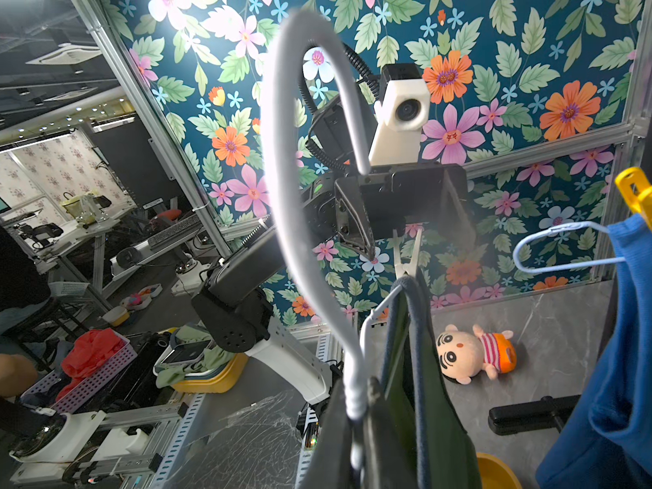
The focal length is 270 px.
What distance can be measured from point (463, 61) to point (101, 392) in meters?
1.710

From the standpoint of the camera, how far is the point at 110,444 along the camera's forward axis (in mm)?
840

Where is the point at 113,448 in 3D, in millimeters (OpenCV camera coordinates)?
(-582, 524, 826)

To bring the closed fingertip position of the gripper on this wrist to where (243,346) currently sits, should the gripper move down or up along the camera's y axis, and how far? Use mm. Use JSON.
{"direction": "down", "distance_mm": 107}

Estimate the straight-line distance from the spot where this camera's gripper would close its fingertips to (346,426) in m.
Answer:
0.023

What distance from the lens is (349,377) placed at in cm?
7.9

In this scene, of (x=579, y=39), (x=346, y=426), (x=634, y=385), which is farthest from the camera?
(x=579, y=39)

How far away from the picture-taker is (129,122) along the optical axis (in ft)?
2.443

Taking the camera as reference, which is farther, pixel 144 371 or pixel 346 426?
pixel 144 371

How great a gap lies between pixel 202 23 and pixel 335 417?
705mm

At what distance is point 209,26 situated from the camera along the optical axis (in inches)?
21.98

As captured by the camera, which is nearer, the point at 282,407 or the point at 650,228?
the point at 650,228

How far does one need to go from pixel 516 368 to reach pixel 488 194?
388 millimetres

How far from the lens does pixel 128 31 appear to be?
1.898 feet

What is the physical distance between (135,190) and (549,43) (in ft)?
3.390

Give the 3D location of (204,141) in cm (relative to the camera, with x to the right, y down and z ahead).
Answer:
(-28.6, -23.2, 67.9)

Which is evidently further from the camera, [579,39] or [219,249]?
[219,249]

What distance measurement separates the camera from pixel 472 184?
645 mm

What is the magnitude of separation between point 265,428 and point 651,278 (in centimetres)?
77.5

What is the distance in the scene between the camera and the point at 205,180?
2.394 feet

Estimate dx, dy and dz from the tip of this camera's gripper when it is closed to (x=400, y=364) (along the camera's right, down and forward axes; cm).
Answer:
(2.5, 0.2, 2.7)

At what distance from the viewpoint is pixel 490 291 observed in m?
0.799

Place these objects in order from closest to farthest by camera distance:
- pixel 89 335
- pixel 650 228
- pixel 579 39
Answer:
pixel 650 228, pixel 579 39, pixel 89 335

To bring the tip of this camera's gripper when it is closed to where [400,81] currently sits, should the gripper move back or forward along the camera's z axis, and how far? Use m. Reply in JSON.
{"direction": "forward", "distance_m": 0.114}

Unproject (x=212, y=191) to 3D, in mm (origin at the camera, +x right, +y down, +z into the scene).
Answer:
(-292, -130, 743)

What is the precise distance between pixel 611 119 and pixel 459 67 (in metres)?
0.354

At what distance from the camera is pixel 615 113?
523mm
